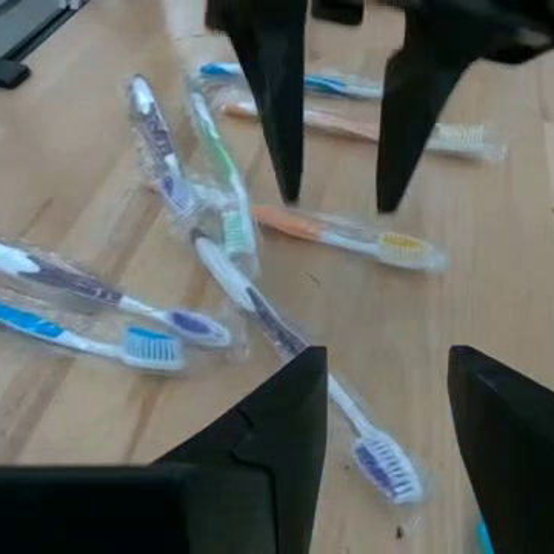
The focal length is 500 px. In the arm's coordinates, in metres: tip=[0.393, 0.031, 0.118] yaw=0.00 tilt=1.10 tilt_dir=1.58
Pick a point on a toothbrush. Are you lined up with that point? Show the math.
Toothbrush: pixel (374, 459)
Going straight down, the gripper lands at: (367, 523)
Error right in the picture ≈ 0.003 m
Error up in the picture ≈ 0.019 m
Picture right, in the arm's axes = (cos(yaw), sin(yaw)) = (cos(0.00), sin(0.00)) = (1.000, 0.000)
Picture up, in the arm's axes = (-sin(yaw), cos(yaw)) = (0.000, 1.000)
Move = error right × picture right + error up × picture up = 0.003 × (1.000, 0.000) + 0.019 × (0.000, 1.000) = (0.003, 0.019) m
Goal = tip + move = (0.393, 0.031) + (0.003, 0.019) = (0.396, 0.050) m
Length of the move = √(0.003² + 0.019²) = 0.019 m
Lined up (within 0.02 m)? 0.019 < 0.02, so yes
